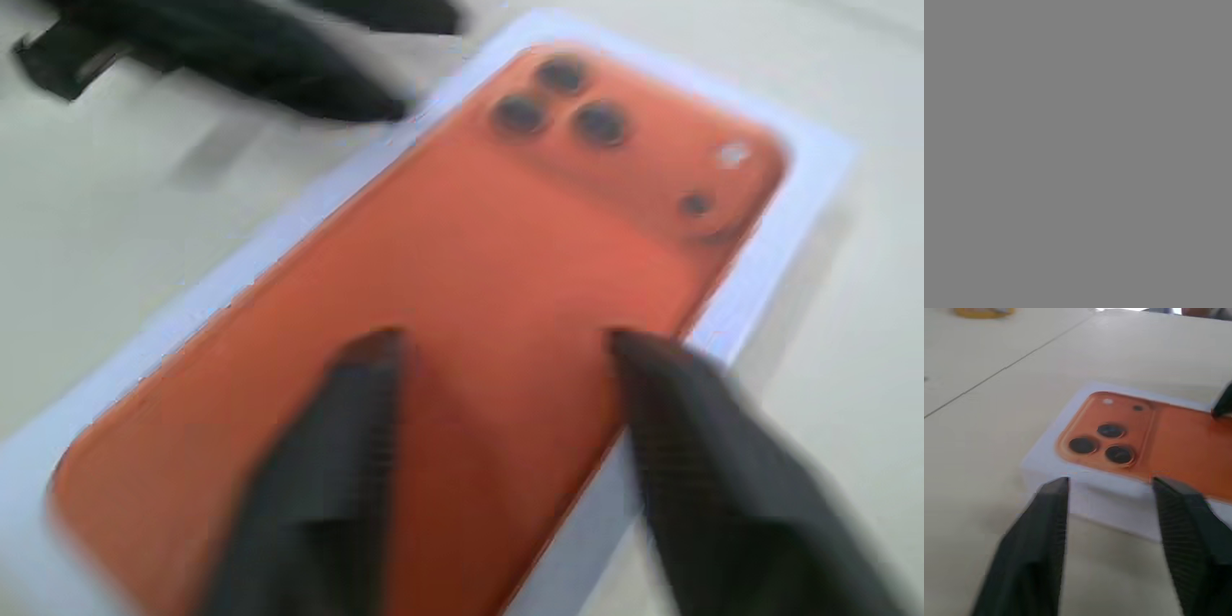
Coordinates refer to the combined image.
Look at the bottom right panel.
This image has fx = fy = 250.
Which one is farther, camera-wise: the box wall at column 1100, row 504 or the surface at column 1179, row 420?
That would be the surface at column 1179, row 420.

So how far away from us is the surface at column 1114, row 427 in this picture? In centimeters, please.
The camera is 15.8 cm from the surface at column 1114, row 427.

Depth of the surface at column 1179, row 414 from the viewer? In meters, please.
Close to 0.154 m.

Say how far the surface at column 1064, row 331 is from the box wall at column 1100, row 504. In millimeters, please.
The distance is about 361 mm.

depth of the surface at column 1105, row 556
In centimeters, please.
It's about 10.8 cm away.

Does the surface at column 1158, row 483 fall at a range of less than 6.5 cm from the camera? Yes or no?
No.

